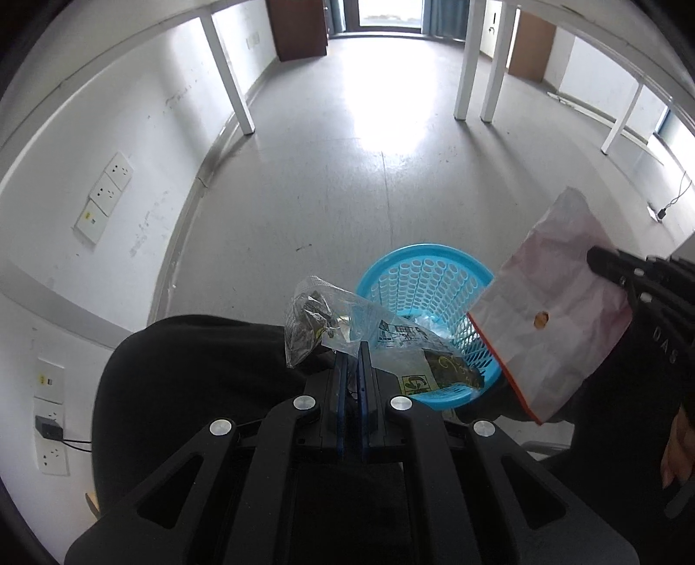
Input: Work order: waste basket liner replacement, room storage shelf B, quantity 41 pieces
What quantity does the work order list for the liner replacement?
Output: 41 pieces
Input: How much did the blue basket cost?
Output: I can't tell the basket's price from this image.
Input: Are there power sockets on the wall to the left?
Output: Yes, there are sockets on the white wall at the left.
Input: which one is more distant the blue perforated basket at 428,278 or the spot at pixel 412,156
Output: the spot at pixel 412,156
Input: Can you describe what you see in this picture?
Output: A black gripper is at a clear plastic bag by a blue perforated basket, with a pale paper-like bag held by another black gripper at the right, in a room with a shiny grey floor and white walls.
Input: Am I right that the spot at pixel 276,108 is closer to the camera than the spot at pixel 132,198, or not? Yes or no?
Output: no
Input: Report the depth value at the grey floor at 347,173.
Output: 0.881 meters
